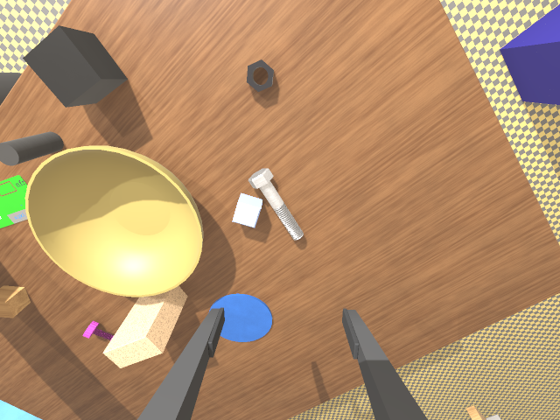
When you look at this picture and think about how far things are from the camera, which would you say is nearer, the block @ (75, 66) or the surface at (140, 269)? -> block @ (75, 66)
Identify the one closer to the camera: the box @ (146, 328) or the coaster @ (244, 318). -> box
Seen from the camera, which is farther off, the surface at (237, 54) or the bowl @ (115, 220)? -> bowl @ (115, 220)
How far is the cylinder @ (30, 148) from where the picture was taken (mm)? Just the number. -> 276
